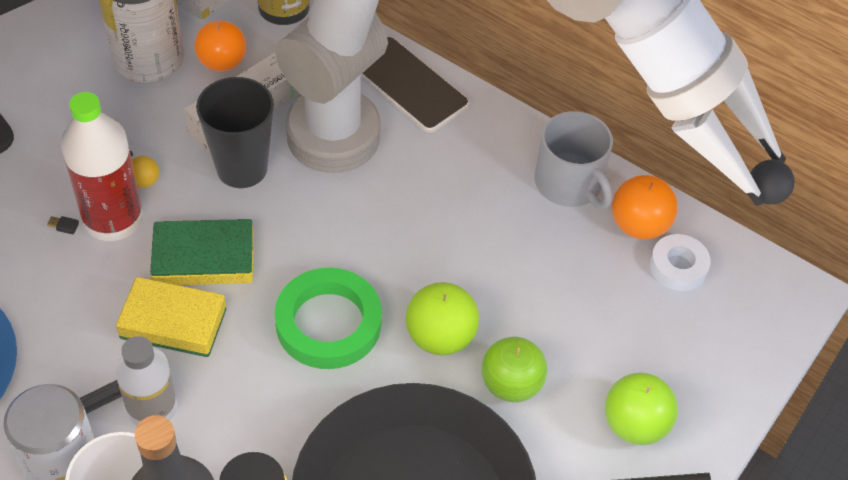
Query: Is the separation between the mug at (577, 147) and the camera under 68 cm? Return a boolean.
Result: false
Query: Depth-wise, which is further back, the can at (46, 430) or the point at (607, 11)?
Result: the can at (46, 430)
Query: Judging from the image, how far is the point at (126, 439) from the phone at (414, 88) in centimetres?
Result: about 60 cm
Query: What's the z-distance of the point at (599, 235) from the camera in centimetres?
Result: about 150 cm
